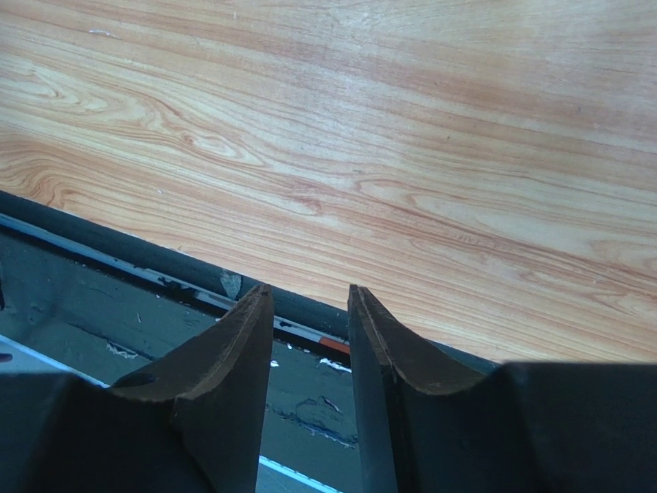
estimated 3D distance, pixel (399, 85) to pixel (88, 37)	0.161 metres.
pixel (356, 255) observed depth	0.225 metres.
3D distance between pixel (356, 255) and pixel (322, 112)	0.072 metres.
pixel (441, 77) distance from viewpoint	0.173 metres.
